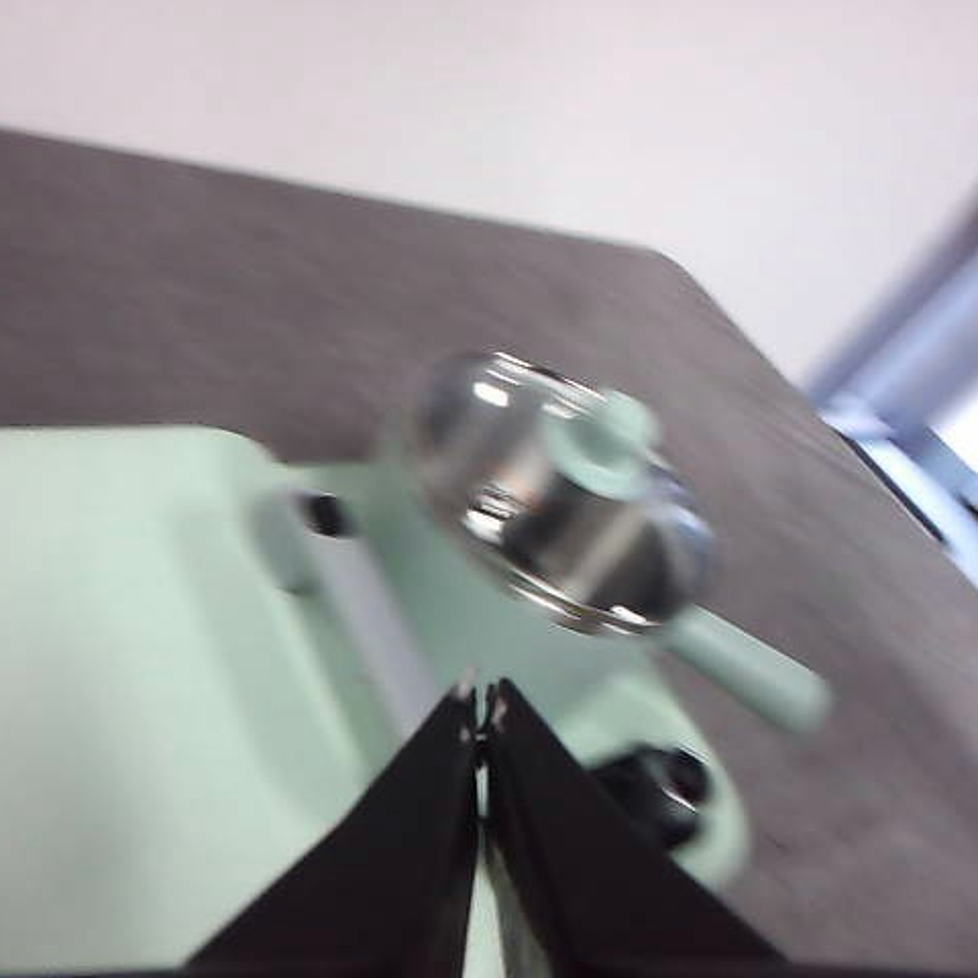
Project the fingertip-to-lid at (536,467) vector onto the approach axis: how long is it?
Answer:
About 10.3 inches, forward only.
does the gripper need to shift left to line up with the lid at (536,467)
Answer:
No.
